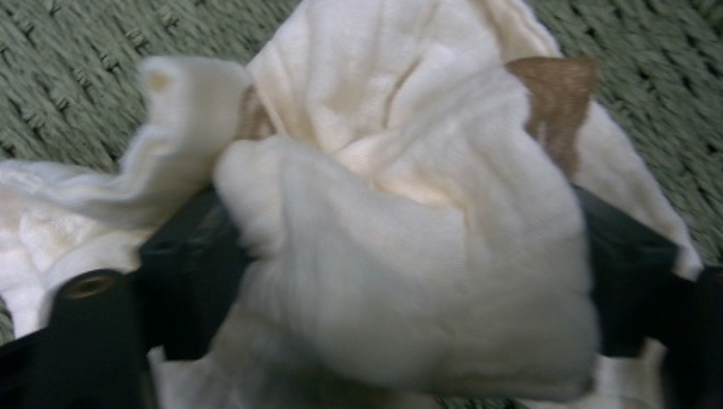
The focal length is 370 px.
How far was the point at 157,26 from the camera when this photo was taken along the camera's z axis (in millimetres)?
111

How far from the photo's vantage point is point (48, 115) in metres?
0.112

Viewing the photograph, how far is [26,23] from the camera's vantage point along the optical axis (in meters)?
0.110

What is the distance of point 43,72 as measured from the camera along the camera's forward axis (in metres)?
0.111

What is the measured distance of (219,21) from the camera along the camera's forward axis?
111mm

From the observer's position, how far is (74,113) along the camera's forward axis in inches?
4.41

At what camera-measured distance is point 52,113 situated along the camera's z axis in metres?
0.112

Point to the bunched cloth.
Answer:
(401, 247)

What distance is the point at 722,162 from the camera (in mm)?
110
